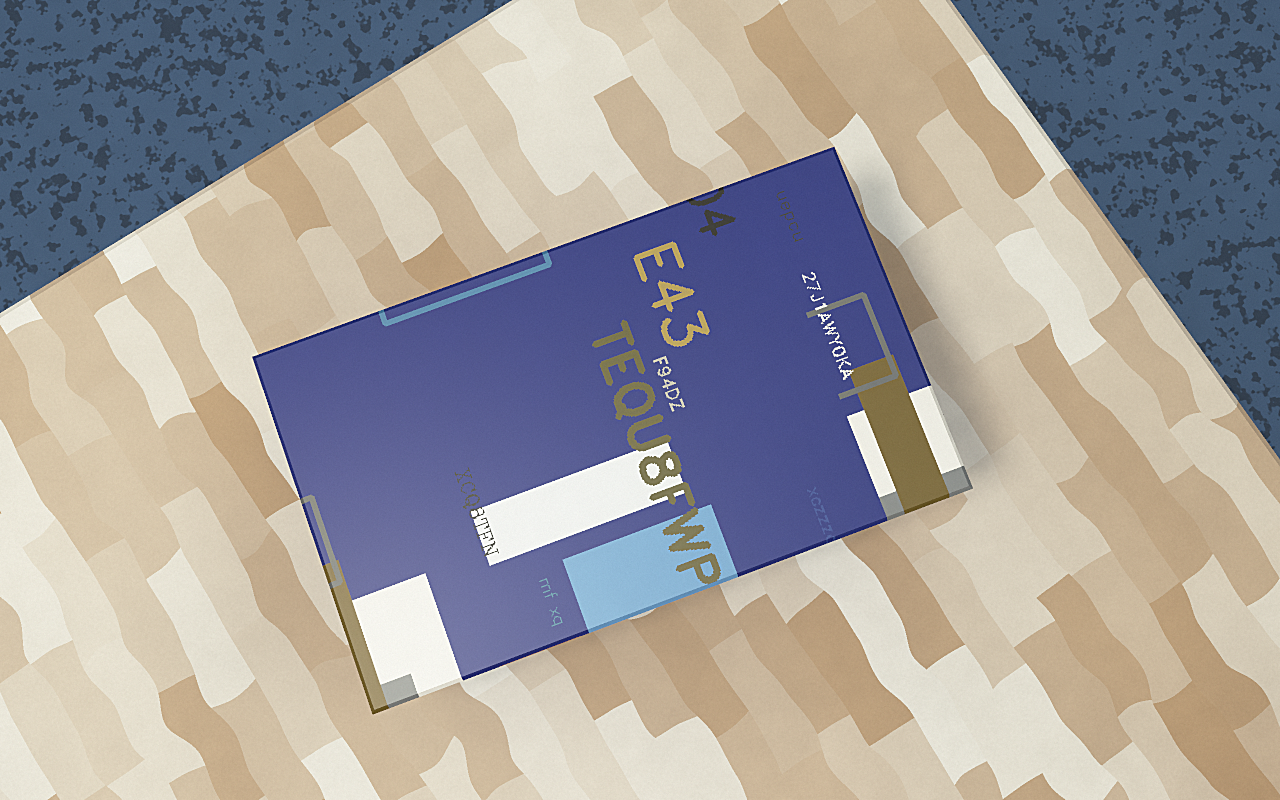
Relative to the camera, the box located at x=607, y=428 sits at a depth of 26.7 cm.
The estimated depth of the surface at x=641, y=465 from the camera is 26.6 cm.
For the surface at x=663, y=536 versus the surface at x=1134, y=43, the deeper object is the surface at x=1134, y=43.
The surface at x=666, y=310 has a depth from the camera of 27.0 cm.
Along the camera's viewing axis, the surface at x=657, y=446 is 26.6 cm out.
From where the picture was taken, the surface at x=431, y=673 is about 26.0 cm away.
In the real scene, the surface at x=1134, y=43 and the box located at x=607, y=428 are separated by 111.2 cm, point to point.
